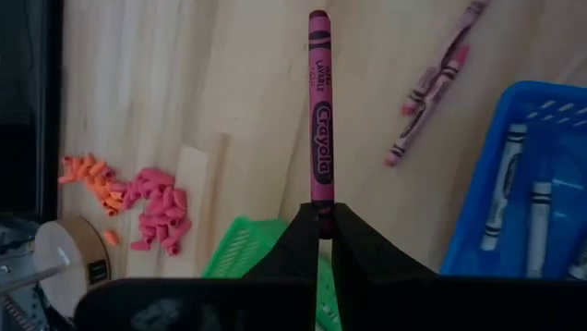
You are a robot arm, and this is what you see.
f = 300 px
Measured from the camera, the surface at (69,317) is 0.41 metres away.
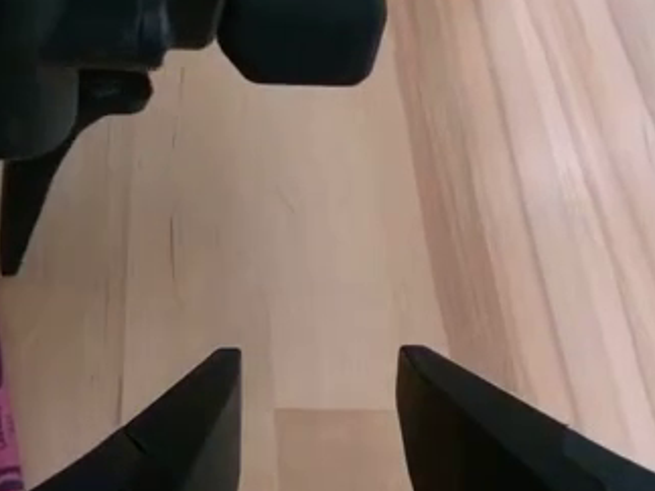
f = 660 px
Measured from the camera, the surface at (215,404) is 0.08 metres away.
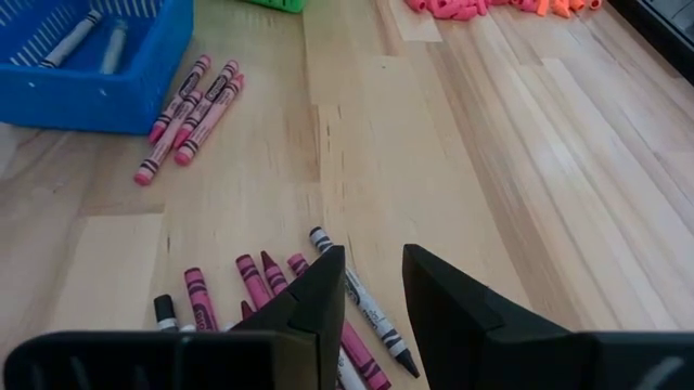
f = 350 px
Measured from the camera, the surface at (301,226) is 0.21 metres away.
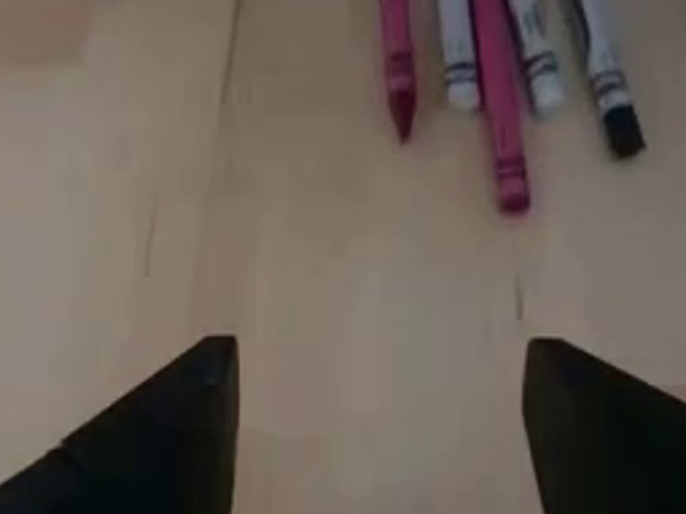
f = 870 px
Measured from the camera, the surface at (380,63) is 0.25 metres away.
